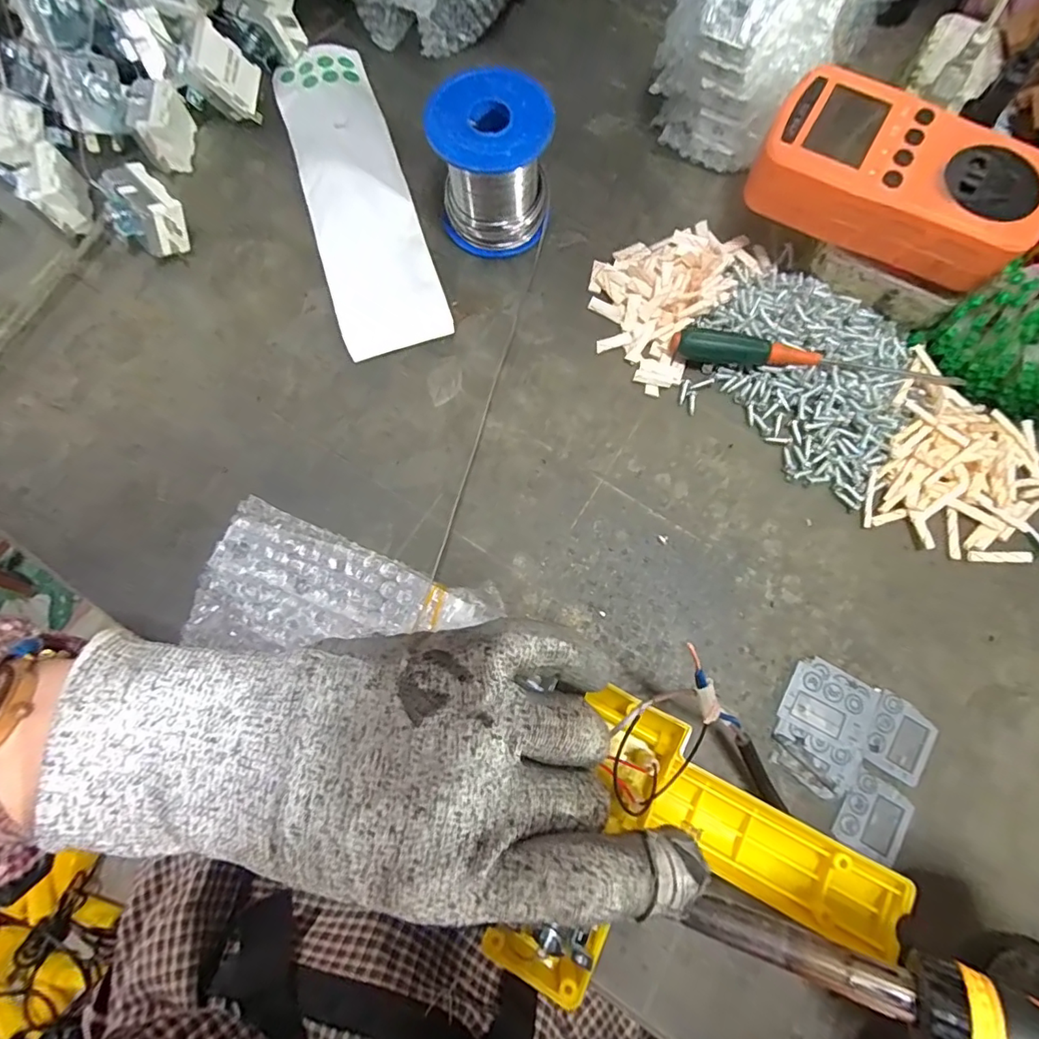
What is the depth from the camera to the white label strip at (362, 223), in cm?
31.2
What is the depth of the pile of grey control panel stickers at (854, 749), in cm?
24.3
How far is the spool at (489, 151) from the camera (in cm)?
28.5
